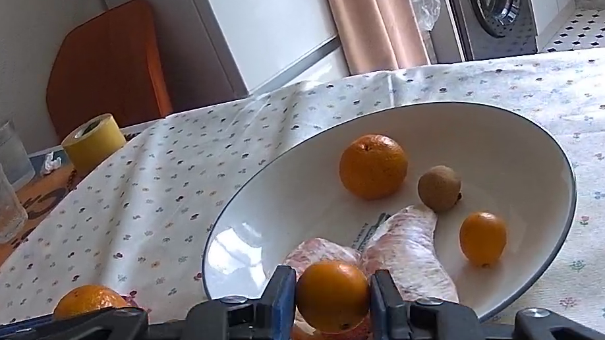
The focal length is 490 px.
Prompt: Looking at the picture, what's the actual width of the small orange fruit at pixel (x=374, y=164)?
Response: 0.041 m.

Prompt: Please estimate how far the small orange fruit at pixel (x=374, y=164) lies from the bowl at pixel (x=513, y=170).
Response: 0.084 m.

